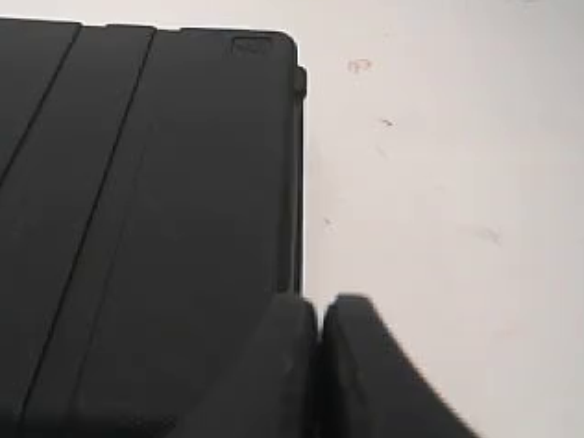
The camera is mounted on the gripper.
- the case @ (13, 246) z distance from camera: 32.5 centimetres.
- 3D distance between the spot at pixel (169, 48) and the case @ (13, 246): 15.9 centimetres.
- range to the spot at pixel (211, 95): 41.4 centimetres.
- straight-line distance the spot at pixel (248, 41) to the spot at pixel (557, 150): 18.5 centimetres.
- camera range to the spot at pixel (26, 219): 33.8 centimetres.
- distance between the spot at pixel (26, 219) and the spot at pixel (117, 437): 10.7 centimetres.
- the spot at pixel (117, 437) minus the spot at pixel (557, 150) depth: -24.2 centimetres.
